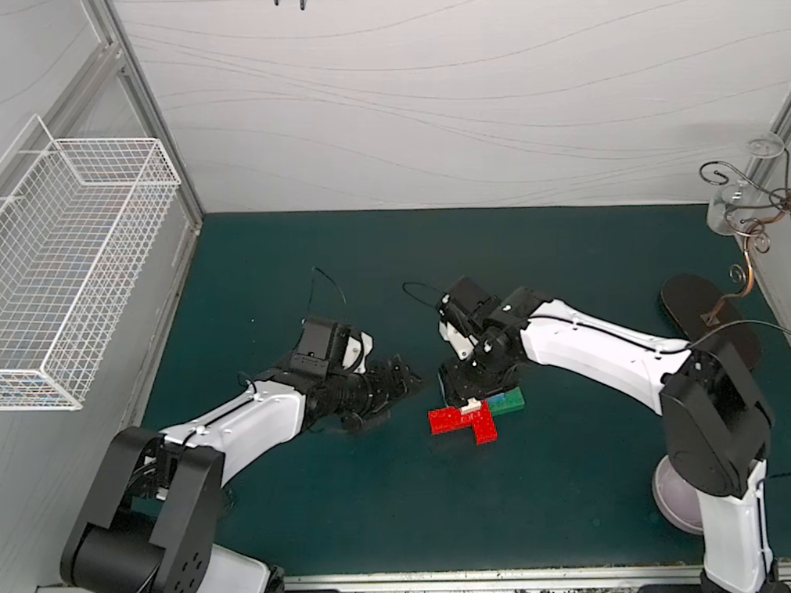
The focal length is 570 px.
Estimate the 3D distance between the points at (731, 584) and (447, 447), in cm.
42.2
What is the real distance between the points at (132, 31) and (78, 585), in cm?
84.4
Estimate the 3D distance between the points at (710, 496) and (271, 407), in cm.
44.3
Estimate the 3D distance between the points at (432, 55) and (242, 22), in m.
0.32
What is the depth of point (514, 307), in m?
0.68
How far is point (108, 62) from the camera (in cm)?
90.5
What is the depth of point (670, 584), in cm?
78.0
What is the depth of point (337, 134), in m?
1.10
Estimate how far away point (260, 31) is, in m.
0.94
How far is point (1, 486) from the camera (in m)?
0.71
